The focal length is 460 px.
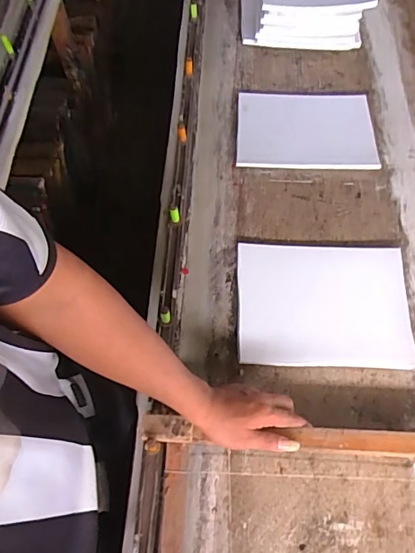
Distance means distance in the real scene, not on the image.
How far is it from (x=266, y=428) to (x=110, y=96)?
1645 mm

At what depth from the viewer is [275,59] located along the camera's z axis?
1005 mm

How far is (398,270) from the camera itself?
0.766 meters

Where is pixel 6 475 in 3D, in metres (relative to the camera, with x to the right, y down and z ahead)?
(-0.159, 0.158, 0.358)

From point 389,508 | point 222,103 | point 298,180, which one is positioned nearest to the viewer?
point 389,508

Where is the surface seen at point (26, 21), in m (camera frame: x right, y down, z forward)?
(-0.389, -0.548, 0.986)

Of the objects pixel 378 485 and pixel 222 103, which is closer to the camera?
pixel 378 485

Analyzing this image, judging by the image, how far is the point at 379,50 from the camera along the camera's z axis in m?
1.018

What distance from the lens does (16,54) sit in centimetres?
91.7

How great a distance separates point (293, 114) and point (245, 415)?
0.630 m

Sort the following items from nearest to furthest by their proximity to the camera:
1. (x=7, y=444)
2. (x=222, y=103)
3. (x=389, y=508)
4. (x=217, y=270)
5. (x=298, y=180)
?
(x=7, y=444) < (x=389, y=508) < (x=217, y=270) < (x=298, y=180) < (x=222, y=103)

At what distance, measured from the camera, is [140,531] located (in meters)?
0.569

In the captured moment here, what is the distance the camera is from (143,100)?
6.164 feet

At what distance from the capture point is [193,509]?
0.612 m

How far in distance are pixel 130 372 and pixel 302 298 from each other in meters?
0.334

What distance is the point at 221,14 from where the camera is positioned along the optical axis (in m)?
1.078

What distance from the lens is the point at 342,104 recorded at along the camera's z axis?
0.938 m

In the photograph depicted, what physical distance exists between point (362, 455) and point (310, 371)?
0.135 m

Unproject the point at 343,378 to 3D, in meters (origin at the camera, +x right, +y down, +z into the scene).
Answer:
(0.207, 0.155, 0.695)

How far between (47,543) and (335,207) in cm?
68.2

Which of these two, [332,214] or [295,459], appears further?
[332,214]

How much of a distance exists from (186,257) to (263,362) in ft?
0.755

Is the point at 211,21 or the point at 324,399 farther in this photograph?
the point at 211,21
